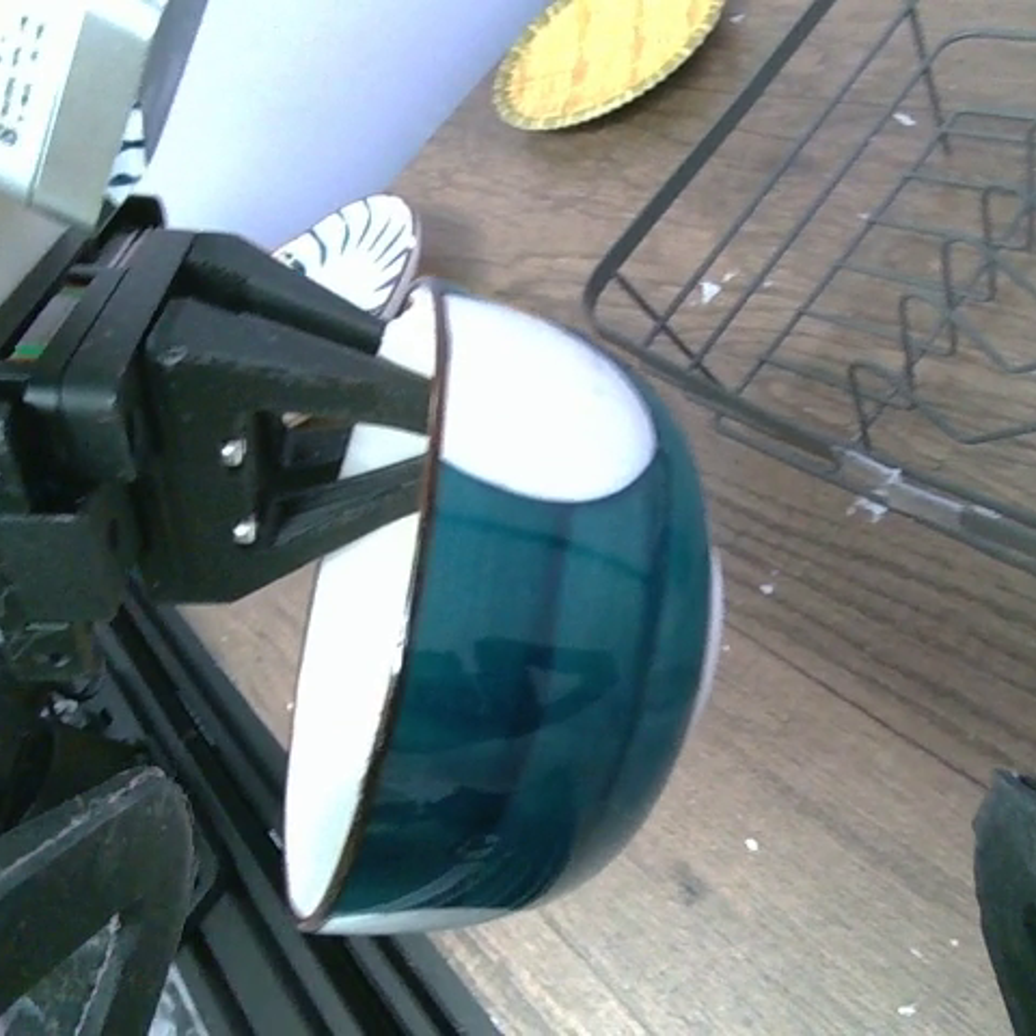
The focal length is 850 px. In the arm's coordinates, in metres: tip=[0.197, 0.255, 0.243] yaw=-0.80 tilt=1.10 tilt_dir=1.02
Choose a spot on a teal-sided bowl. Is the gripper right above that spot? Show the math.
Teal-sided bowl: pixel (510, 659)
Going straight down, the gripper lands at: (905, 995)
Error right in the image ~ -0.010 m
Error up in the image ~ 0.022 m
Image right, in the arm's axes = (cos(yaw), sin(yaw)) = (cos(-0.80), sin(-0.80)) = (0.697, -0.717)
Image up, in the arm's axes = (-sin(yaw), cos(yaw)) = (0.717, 0.697)
Move = error right * image right + error up * image up = -0.010 * (0.697, -0.717) + 0.022 * (0.717, 0.697) = (0.009, 0.023) m
Goal = tip + move = (0.197, 0.255) + (0.009, 0.023) = (0.206, 0.278) m
Length of the move = sqrt(0.009**2 + 0.023**2) = 0.025 m
Lined up (within 0.02 m)? 0.025 >= 0.02, so no
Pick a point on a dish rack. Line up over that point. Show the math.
Dish rack: pixel (950, 268)
Going straight down, the gripper lands at: (905, 995)
Error right in the image ~ 0.083 m
Error up in the image ~ 0.292 m
Image right, in the arm's axes = (cos(yaw), sin(yaw)) = (cos(-0.80), sin(-0.80)) = (0.697, -0.717)
Image up, in the arm's axes = (-sin(yaw), cos(yaw)) = (0.717, 0.697)
Move = error right * image right + error up * image up = 0.083 * (0.697, -0.717) + 0.292 * (0.717, 0.697) = (0.267, 0.144) m
Goal = tip + move = (0.197, 0.255) + (0.267, 0.144) = (0.464, 0.399) m
Length of the move = sqrt(0.267**2 + 0.144**2) = 0.303 m
Already lined up (within 0.02 m)? 0.303 >= 0.02, so no
